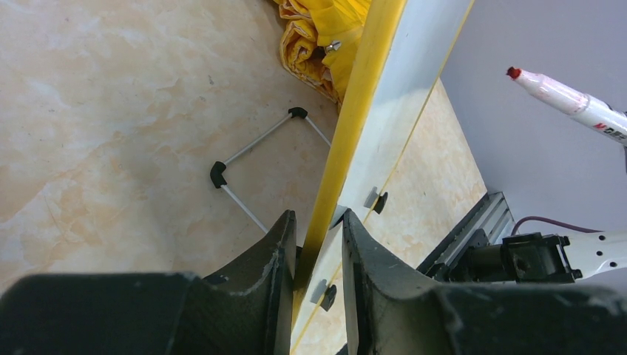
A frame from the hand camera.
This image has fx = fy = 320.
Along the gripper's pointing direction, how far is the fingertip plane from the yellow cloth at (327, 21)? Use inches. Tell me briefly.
Something like 11.6 inches.
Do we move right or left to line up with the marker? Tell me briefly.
Right, judging by the image.
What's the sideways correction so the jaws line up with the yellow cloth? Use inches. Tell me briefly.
Roughly 0.4 inches right.
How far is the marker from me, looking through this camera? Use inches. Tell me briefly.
Somewhere near 4.6 inches.
